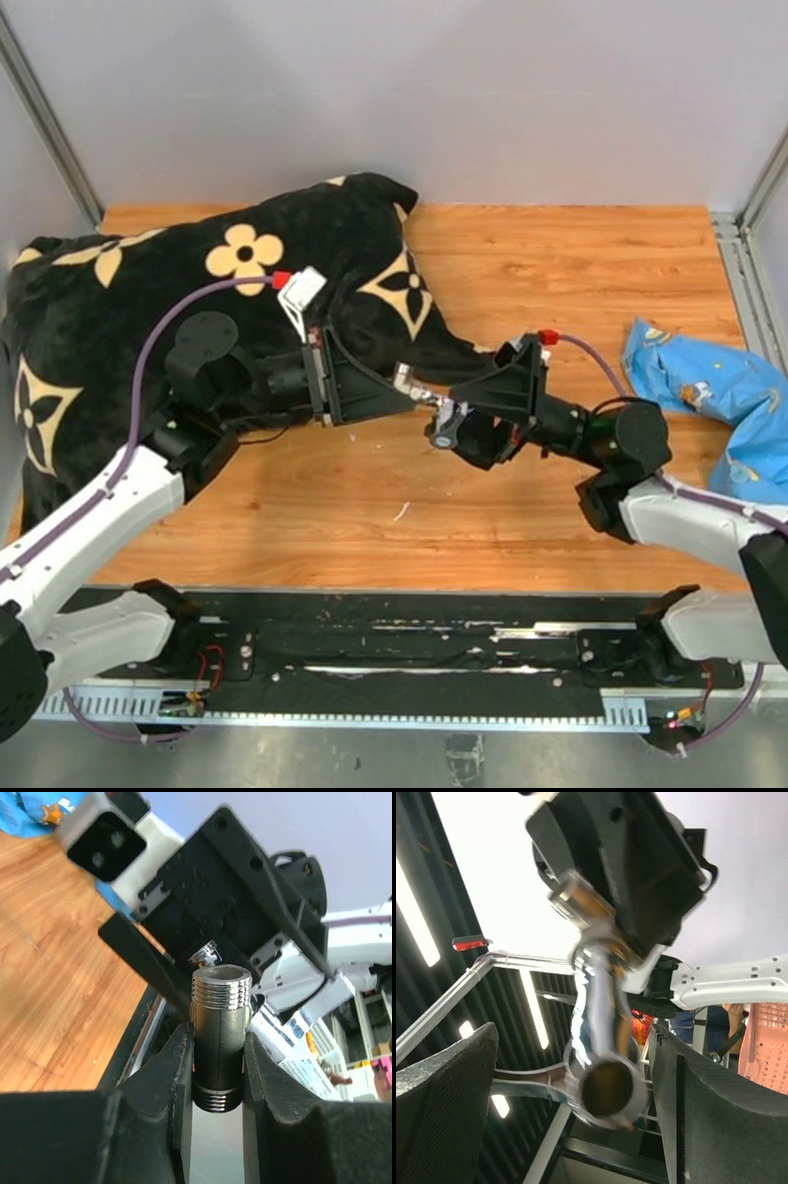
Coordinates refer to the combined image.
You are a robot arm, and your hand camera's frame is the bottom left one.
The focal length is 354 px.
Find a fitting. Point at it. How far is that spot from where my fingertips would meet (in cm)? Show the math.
Where the fingertips would meet: at (220, 1035), depth: about 14.9 cm
Fitting: at (221, 996), depth: about 11.2 cm
Forward = object depth - fingertip depth = 11.2 - 14.9 = -3.7 cm
Right of the fingertips: about 0.1 cm
Down from the fingertips: about -1.7 cm
Distance = sqrt(forward^2 + right^2 + down^2) = sqrt((-3.7)^2 + 0.1^2 + (-1.7)^2) = 4.1 cm
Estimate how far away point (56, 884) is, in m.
0.51
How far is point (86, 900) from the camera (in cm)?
55.5
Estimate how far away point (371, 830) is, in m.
0.65
